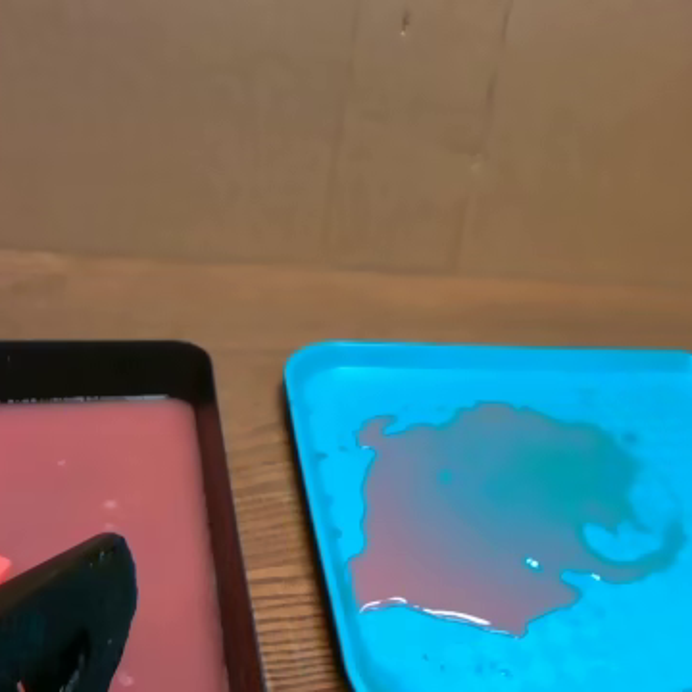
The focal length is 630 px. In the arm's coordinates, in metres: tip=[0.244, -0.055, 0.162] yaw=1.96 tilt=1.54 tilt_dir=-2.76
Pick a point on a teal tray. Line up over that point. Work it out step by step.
Teal tray: at (548, 487)
Spot straight below the gripper: below the image
Offset right in the image ≈ 0.109 m
Offset up in the image ≈ 0.240 m
Image right, in the arm's axes = (cos(yaw), sin(yaw)) = (cos(1.96), sin(1.96)) = (-0.379, 0.925)
Image up, in the arm's axes = (-sin(yaw), cos(yaw)) = (-0.925, -0.379)
Move = offset right × image right + offset up × image up = 0.109 × (-0.379, 0.925) + 0.240 × (-0.925, -0.379) = (-0.263, 0.010) m
New position = tip + move = (0.244, -0.055) + (-0.263, 0.010) = (-0.019, -0.045) m
Length of the move = √((-0.263)² + 0.010²) = 0.263 m
Lined up already (within 0.02 m)? 0.263 ≥ 0.02, so no
